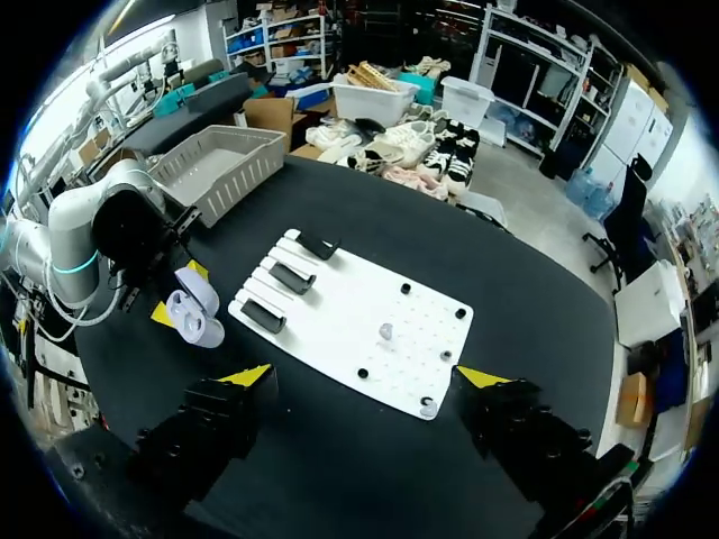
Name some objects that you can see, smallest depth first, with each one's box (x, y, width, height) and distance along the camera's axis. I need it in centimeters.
black plastic clip: [240, 299, 46, 36], 25.9 cm
white perforated board: [228, 230, 245, 190], 27.7 cm
black plastic clip: [269, 262, 47, 33], 28.6 cm
black plastic clip: [297, 232, 43, 29], 31.5 cm
gray plastic crate: [149, 126, 135, 102], 46.7 cm
shoe: [442, 147, 33, 50], 75.0 cm
shoe: [417, 140, 39, 40], 77.9 cm
white plastic bin: [330, 74, 90, 53], 92.1 cm
white plastic bin: [442, 76, 52, 53], 92.4 cm
shoe: [435, 118, 30, 22], 93.5 cm

